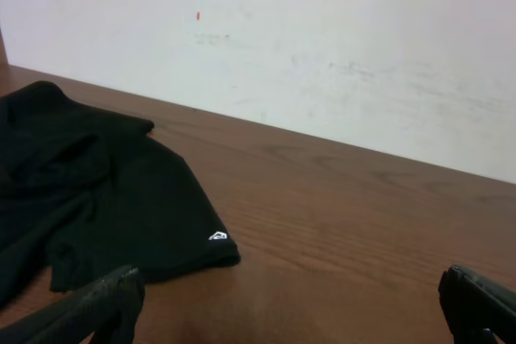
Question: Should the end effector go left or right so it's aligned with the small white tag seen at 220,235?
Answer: Left.

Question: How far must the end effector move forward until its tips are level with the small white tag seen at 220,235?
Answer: Approximately 182 millimetres.

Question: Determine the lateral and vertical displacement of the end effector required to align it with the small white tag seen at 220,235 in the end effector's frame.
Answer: 74 millimetres to the left, 123 millimetres down.

